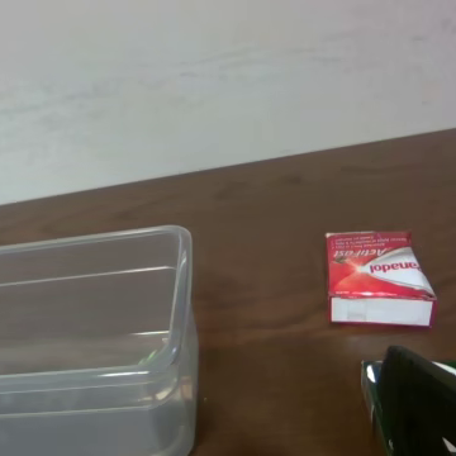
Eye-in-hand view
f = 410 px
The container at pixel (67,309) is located 10 in from the end effector's fingertips.
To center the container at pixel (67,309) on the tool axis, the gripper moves 3 in left and 5 in down.
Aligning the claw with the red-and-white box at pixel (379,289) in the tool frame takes 6 in right and 4 in down.
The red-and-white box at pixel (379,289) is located 10 in from the end effector's fingertips.
